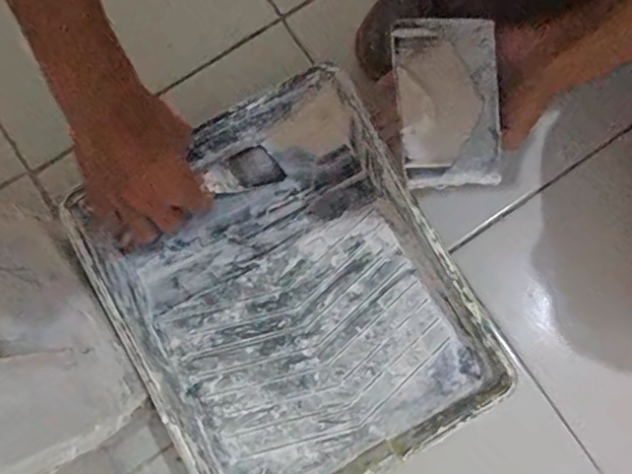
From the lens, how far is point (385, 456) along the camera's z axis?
46.0cm

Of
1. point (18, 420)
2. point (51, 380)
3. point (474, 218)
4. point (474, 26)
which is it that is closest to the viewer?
point (18, 420)

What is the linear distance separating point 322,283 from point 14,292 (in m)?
0.25

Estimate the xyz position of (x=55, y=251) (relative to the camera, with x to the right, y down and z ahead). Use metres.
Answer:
(-0.213, 0.012, 0.465)

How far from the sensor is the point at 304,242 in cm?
53.0

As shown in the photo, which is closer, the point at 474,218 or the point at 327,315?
the point at 327,315

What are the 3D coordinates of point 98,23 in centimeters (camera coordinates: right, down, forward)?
(-14.3, -14.1, 38.1)

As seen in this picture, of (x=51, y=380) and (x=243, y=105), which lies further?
(x=243, y=105)

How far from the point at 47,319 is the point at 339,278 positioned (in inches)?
9.53

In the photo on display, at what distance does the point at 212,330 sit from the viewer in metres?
0.51

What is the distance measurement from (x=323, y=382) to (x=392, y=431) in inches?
2.94

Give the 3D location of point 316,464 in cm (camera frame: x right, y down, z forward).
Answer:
(0.1, 20.0, 48.0)

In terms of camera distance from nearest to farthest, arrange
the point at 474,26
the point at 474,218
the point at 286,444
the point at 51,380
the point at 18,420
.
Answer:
the point at 18,420 → the point at 51,380 → the point at 474,26 → the point at 286,444 → the point at 474,218

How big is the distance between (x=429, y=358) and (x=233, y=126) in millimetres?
278

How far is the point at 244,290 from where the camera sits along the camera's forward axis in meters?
0.52

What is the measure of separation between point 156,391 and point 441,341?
0.830ft

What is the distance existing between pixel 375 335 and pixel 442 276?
81mm

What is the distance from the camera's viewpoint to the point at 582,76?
40.7 cm

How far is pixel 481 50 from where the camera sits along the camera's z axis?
41.1 cm

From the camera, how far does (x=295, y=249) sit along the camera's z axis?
52.9 centimetres

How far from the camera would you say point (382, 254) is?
51.7 cm

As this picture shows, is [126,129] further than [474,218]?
No

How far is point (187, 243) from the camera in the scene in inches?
21.69
